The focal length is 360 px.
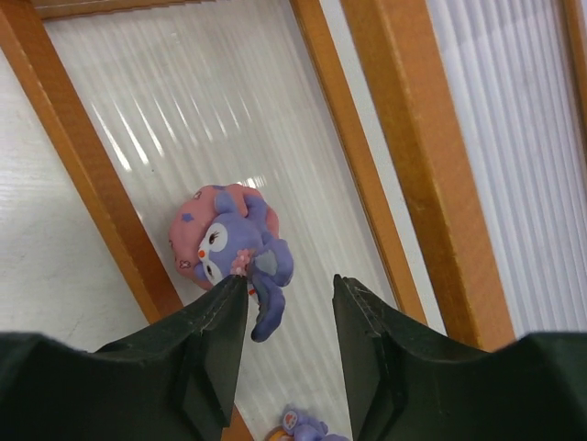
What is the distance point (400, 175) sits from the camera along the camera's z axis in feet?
0.271

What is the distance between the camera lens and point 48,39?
0.502 feet

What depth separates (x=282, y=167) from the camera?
0.241 meters

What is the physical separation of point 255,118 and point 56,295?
147mm

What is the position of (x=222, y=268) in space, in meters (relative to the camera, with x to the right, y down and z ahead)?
(-0.030, 0.021, 0.154)

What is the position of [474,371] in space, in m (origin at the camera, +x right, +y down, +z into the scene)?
(0.021, 0.018, 0.041)

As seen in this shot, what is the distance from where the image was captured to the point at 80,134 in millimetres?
155

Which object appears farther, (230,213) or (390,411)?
(230,213)

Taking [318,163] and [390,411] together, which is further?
[318,163]

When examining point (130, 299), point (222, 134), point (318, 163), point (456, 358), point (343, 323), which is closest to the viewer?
point (456, 358)

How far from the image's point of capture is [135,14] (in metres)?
0.189

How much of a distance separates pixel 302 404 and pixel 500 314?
188mm

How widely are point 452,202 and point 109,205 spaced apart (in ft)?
0.466

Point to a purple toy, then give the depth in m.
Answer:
[229,243], 0.154 m

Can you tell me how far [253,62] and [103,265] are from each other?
0.152 m

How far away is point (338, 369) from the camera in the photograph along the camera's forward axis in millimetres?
267

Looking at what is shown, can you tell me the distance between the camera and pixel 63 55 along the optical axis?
16.8 centimetres

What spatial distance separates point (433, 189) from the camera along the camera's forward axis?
0.079 metres
